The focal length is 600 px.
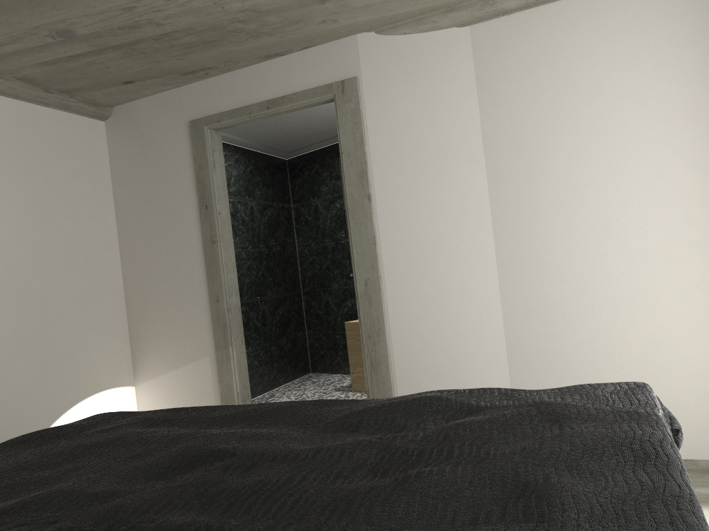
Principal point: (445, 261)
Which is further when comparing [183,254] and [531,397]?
[183,254]

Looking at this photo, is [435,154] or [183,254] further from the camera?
[183,254]

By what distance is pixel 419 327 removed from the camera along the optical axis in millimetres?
3899

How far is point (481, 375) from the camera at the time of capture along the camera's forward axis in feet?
12.5

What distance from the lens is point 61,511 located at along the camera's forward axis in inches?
53.1

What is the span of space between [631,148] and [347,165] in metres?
1.80

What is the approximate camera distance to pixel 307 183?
7.62 meters

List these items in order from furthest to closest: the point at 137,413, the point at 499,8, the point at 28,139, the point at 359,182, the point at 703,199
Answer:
the point at 28,139 → the point at 359,182 → the point at 499,8 → the point at 703,199 → the point at 137,413

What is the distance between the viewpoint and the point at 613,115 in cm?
344

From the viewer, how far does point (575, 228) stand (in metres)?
3.56

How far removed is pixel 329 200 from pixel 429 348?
3940 mm

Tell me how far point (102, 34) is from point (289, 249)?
4308mm

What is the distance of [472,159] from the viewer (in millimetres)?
3785

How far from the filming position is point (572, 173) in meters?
3.55

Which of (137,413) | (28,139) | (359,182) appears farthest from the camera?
(28,139)

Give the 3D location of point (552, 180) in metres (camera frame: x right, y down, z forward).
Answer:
(0.64, -0.48, 3.60)

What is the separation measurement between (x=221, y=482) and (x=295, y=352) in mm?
6321

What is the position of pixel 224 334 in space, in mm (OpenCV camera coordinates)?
(-1641, 551, 4499)

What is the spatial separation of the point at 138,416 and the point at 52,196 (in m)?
2.82

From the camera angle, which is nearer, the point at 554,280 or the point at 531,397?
the point at 531,397

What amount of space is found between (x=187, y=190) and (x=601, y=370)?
3.28 metres

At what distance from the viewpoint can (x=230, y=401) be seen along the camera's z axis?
4.51 meters

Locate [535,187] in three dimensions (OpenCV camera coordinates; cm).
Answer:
(54, -44, 365)
